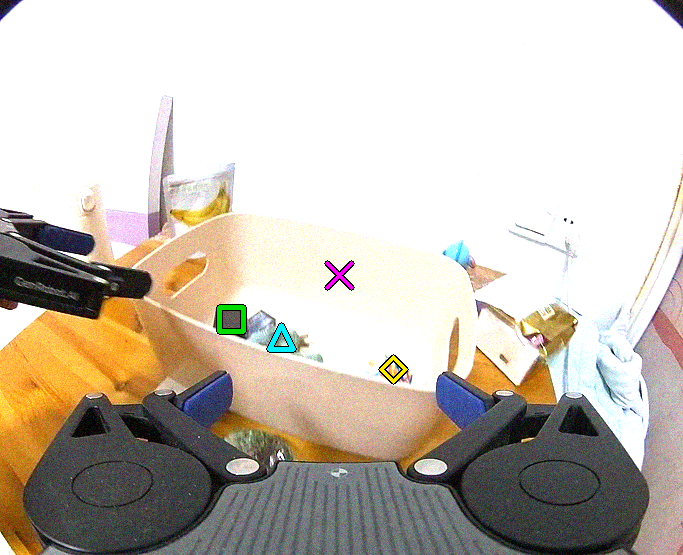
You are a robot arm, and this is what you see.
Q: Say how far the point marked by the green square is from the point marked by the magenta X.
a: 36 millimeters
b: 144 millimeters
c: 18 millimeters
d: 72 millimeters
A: b
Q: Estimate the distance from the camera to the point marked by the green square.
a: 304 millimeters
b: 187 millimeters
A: a
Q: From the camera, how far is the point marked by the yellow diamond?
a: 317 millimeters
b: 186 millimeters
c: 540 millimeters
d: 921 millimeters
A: a
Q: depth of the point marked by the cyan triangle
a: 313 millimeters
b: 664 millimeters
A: a
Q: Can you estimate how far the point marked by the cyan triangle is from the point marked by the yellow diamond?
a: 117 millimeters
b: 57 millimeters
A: a
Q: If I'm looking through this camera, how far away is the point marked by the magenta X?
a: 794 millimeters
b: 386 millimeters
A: b
